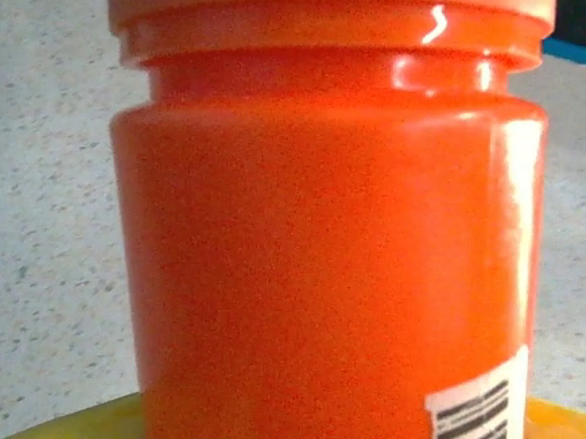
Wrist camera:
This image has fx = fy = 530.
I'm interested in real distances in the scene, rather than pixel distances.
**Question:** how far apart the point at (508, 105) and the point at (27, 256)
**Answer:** ~28.8 cm

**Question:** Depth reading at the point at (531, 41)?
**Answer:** ~5.7 cm

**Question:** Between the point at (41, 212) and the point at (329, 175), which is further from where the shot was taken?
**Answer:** the point at (41, 212)

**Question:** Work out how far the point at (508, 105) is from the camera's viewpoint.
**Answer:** ~5.3 cm

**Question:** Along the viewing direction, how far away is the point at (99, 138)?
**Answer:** ~35.3 cm

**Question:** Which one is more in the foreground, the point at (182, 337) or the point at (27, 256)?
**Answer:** the point at (182, 337)

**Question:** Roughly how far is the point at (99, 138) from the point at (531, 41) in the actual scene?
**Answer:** ~33.5 cm

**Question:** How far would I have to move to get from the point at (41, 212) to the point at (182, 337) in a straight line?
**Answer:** ~28.5 cm

